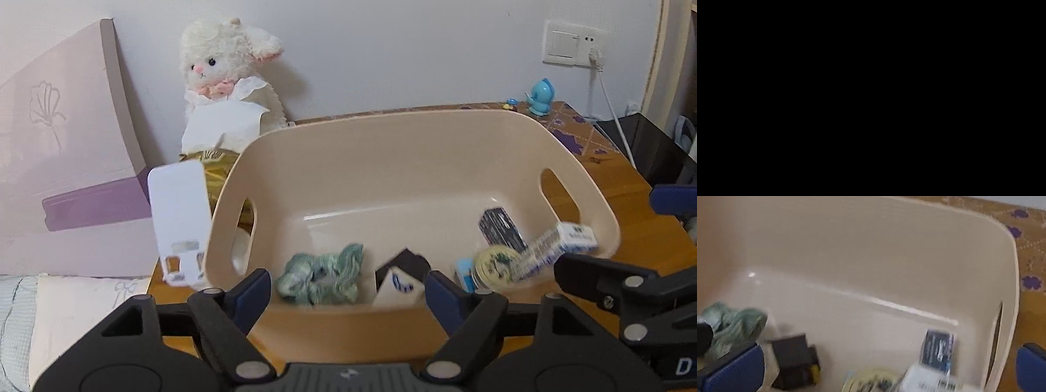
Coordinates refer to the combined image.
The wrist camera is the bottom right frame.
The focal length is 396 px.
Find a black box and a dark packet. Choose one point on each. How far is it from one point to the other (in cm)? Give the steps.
Black box: pixel (795, 360), depth ≈ 30.1 cm
Dark packet: pixel (939, 347), depth ≈ 32.5 cm
Offset in the image plane ≈ 11.7 cm
Depth offset = 32.5 - 30.1 = 2.4 cm
Total distance = √(offset in the image plane² + depth offset²) = √(11.7² + 2.4²) = 11.9 cm
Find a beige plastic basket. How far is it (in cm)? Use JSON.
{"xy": [845, 222], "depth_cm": 36.0}
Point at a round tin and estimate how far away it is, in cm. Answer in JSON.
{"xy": [864, 385], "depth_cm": 27.0}
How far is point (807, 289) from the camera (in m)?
0.408
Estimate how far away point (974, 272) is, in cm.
34.0
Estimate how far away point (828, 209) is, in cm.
35.8
